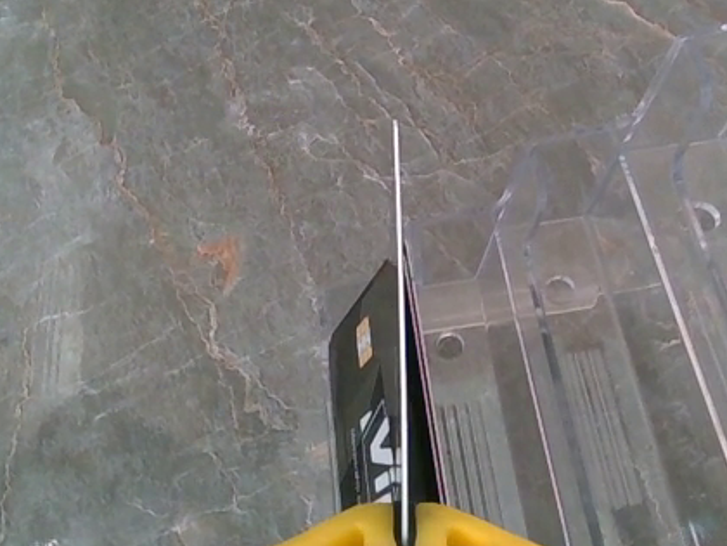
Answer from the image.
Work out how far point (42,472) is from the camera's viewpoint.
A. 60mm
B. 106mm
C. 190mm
C. 190mm

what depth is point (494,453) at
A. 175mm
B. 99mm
A. 175mm

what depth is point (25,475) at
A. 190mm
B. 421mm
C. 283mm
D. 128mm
A. 190mm

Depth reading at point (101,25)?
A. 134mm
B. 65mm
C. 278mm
C. 278mm

